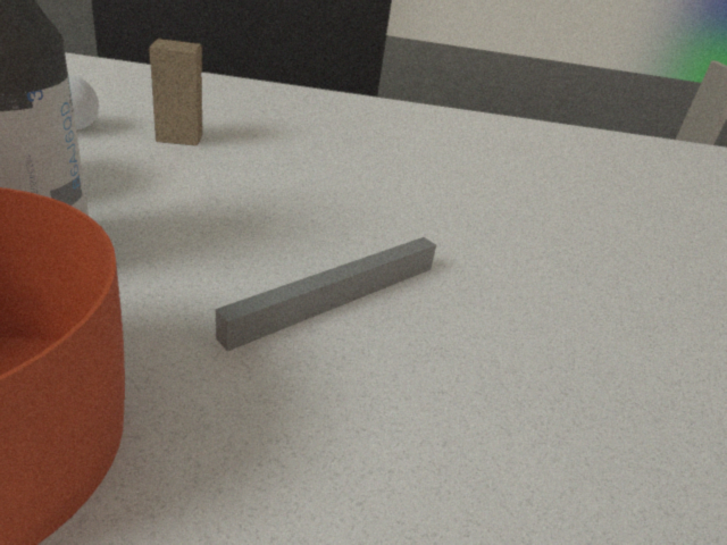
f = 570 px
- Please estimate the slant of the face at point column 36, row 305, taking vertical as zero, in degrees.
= 5
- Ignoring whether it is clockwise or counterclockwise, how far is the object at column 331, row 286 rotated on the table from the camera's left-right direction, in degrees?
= 41
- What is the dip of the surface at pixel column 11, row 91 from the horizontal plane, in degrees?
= 89
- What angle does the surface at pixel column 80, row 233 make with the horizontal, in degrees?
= 90
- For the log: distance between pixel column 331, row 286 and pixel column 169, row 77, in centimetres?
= 24.8
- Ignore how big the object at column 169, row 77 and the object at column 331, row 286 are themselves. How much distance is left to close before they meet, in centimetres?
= 22.0
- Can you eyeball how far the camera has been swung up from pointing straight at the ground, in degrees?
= 57
